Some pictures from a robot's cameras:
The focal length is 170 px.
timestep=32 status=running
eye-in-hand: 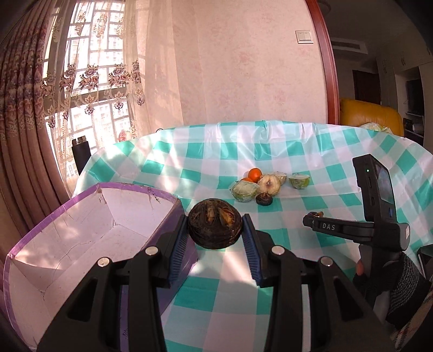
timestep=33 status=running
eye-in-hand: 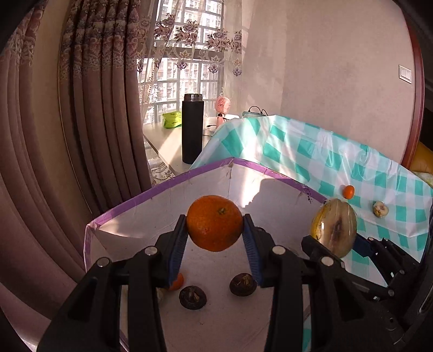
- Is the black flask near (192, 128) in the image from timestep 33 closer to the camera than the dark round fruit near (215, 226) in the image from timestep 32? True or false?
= False
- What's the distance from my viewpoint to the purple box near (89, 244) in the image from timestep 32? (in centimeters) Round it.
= 28
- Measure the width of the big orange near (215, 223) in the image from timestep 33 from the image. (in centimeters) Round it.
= 4
